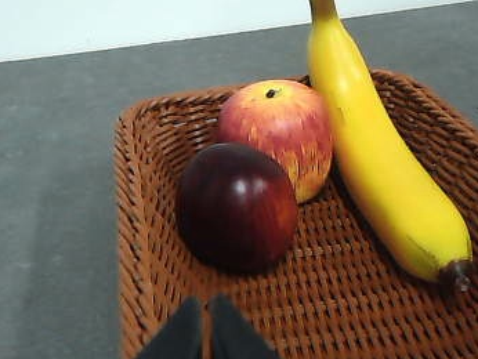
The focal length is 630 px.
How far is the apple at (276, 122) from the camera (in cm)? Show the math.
Physical span ≈ 7.1 cm
Edge pixels: (236, 90), (331, 166)
Span in the image = √((331 - 236)² + (166 - 90)²) = 122 px
Distance = focal length × physical span / span in the image = 630 × 7.1 / 122 = 36.7 cm
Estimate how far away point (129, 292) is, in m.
0.246
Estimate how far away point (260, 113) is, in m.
0.353
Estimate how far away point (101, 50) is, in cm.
70.8
